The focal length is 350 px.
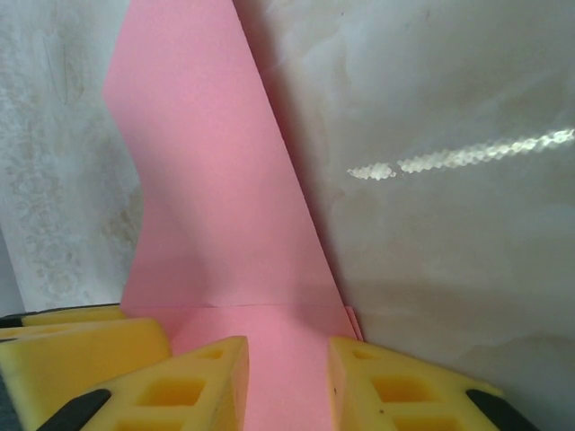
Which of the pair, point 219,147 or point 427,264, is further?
point 219,147

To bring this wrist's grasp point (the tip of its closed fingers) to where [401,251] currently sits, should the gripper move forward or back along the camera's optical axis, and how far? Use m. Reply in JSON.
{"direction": "back", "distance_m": 0.019}

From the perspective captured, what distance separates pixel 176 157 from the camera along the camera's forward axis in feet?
0.399

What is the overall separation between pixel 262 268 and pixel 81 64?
146 mm

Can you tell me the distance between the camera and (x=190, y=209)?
0.120m

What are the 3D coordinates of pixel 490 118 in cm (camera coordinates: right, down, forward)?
(3.3, -1.7, 5.8)

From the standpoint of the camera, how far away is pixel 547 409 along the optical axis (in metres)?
0.061

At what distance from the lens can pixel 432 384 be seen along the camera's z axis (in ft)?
0.215

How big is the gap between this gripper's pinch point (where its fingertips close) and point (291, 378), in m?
0.013

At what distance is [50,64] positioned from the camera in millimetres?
199

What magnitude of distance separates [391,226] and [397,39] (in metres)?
0.036

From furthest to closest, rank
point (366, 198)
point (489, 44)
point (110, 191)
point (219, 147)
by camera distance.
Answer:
1. point (110, 191)
2. point (219, 147)
3. point (366, 198)
4. point (489, 44)

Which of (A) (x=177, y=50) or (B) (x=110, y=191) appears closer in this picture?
(A) (x=177, y=50)

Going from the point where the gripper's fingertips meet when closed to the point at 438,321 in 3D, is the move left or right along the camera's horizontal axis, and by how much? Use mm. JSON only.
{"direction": "right", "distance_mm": 30}

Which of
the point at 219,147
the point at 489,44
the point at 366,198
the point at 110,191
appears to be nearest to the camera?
the point at 489,44

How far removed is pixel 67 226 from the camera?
0.249 m

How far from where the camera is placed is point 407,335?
77 millimetres

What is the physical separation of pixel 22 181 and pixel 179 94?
0.299 m

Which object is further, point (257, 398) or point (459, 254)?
point (257, 398)

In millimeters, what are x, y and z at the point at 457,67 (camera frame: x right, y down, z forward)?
(29, -26, 59)

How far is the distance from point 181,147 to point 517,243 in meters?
0.100

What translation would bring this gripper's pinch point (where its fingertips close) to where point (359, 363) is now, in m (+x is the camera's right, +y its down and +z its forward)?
(0.014, -0.005, -0.020)

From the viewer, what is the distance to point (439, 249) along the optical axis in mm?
68

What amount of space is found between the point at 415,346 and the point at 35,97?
0.277m

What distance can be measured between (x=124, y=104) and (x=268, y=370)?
0.387ft

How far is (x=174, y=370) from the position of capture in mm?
71

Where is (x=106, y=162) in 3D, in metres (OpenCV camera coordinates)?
(-0.090, -0.028, 0.174)
